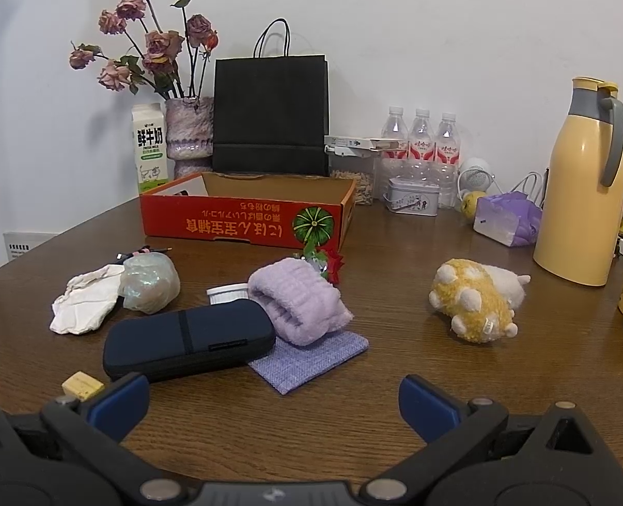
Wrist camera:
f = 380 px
The distance from the camera to the point at (602, 211) is 44.3 cm.
For the point at (234, 438) versus the point at (588, 291), the deeper object is the point at (588, 291).
The real-world distance between the point at (202, 30) and the point at (473, 96) is approximately 62.3 cm.
From the look of it, the point at (418, 96) is 83.3 cm from the camera.
Comparing how far the point at (202, 30) and the point at (213, 167) are from the camera, the farther is the point at (213, 167).
Seen from the camera, the point at (473, 96) lies at a depth of 80.8 cm.
